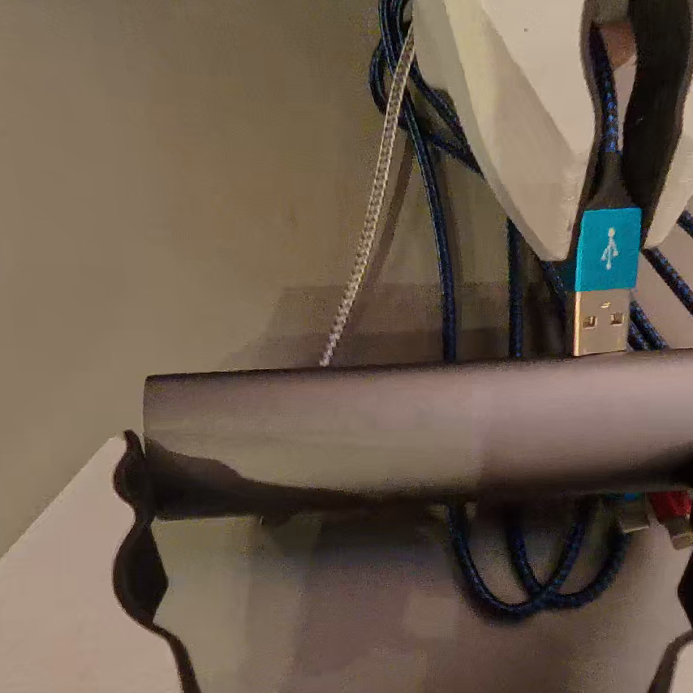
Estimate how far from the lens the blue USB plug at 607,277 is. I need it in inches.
About 4.9 inches from the camera.
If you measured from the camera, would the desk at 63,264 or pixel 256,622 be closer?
Looks like pixel 256,622.
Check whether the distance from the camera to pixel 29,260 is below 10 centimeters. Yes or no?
no
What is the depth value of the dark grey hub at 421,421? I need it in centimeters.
Around 12.5 centimeters.
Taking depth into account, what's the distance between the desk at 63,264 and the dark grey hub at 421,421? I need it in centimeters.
They're about 13.2 centimeters apart.
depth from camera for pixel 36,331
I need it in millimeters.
Looks like 201 millimeters.
